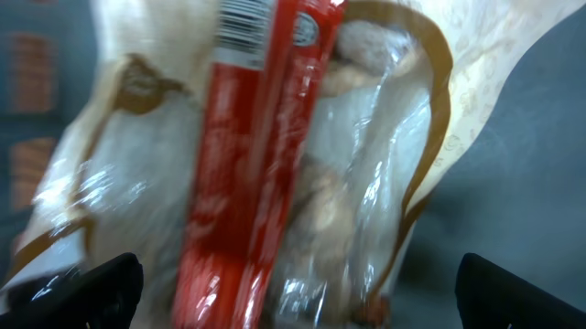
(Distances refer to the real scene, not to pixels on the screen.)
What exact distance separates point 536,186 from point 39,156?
177mm

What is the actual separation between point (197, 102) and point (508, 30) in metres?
0.096

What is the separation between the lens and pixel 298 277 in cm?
9.0

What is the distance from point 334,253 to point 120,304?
6.4cm

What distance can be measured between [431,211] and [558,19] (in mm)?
67

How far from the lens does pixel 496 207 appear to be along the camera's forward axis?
0.104m

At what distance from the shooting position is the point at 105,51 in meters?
0.108

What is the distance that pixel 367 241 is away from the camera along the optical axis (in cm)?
9.3

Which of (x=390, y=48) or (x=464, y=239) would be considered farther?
(x=464, y=239)

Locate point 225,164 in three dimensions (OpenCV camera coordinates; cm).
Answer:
(-1.9, 0.0, 8.3)

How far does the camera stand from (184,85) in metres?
0.099

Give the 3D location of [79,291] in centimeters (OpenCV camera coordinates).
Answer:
(-5.1, 3.0, 6.9)

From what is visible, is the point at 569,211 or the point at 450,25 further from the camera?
the point at 569,211

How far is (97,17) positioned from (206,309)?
0.108m

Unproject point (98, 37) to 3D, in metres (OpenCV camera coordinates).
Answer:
(-0.072, -0.047, 0.108)

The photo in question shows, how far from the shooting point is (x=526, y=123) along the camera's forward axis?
9.8 centimetres

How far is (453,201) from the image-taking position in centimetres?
10.5

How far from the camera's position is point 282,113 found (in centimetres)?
7.9

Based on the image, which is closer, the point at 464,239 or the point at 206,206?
the point at 206,206

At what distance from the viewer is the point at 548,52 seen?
0.295ft
